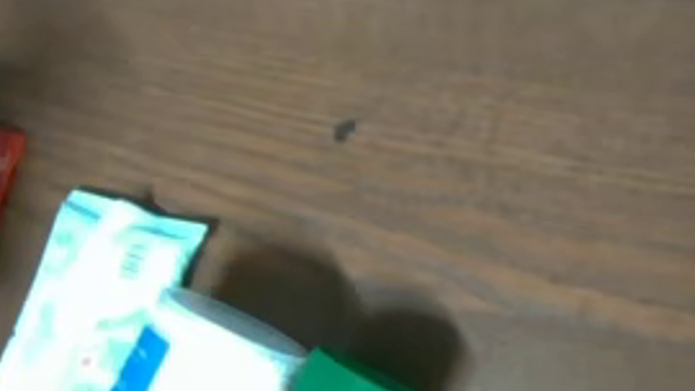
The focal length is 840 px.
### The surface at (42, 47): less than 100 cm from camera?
yes

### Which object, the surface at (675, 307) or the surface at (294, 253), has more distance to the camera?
surface at (294, 253)

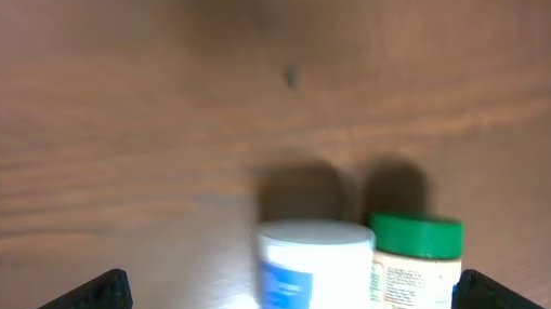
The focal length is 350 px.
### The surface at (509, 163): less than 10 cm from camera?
no

